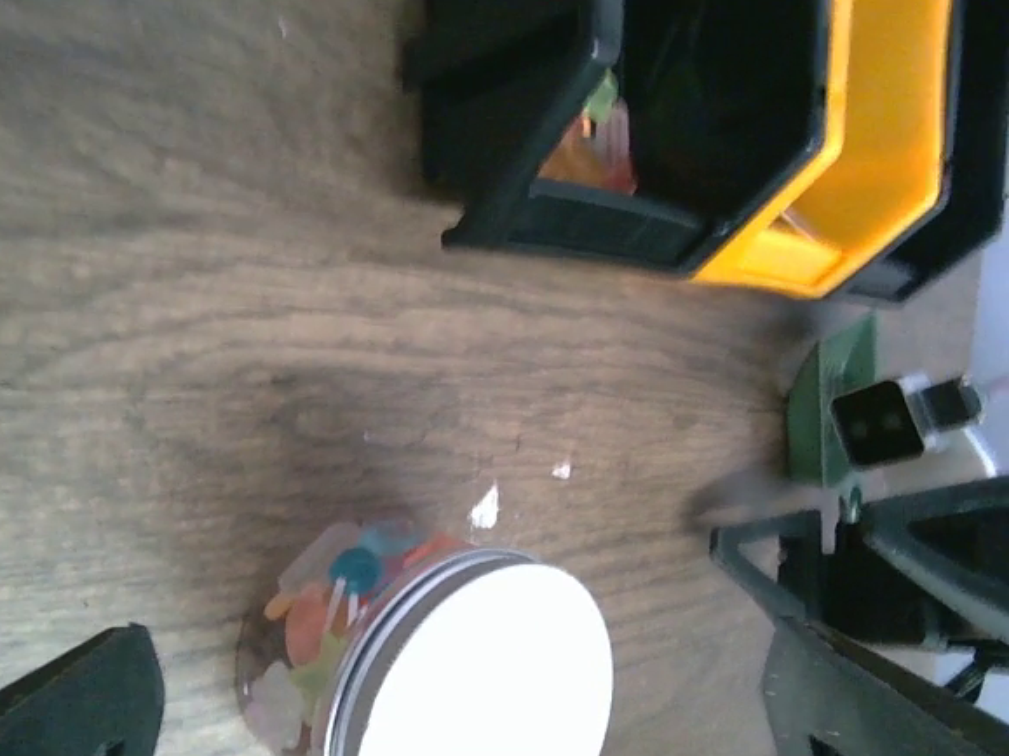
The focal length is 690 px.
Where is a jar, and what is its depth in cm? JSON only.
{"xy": [426, 675], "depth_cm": 14.8}
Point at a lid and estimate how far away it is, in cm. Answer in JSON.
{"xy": [480, 713], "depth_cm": 15.8}
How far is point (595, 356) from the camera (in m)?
0.28
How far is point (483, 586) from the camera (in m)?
0.16
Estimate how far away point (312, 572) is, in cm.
19.0
